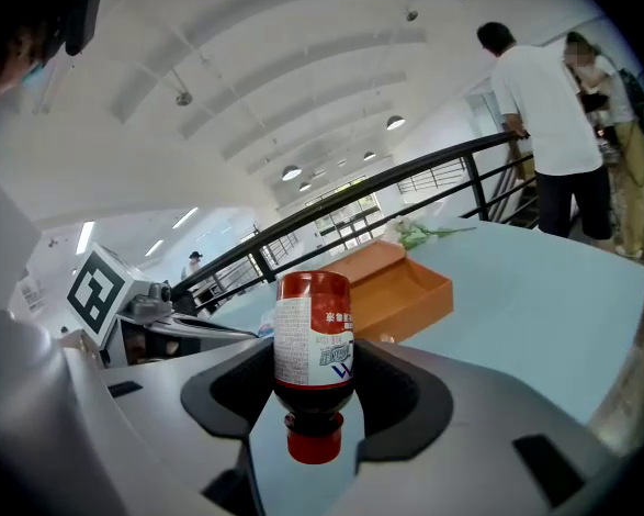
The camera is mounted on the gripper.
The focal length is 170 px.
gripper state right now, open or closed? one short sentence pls The gripper is partly closed, with its jaws around an object.
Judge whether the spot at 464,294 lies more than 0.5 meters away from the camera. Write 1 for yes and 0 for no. 0
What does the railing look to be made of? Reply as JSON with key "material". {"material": "metal"}
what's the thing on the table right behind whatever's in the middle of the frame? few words an open orange-brown box
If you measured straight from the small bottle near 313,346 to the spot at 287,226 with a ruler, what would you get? about 0.80 meters
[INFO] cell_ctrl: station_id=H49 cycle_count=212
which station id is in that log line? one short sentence The station id is H49.
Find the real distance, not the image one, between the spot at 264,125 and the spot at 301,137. about 1.07 meters
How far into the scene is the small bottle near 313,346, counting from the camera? about 0.07 meters
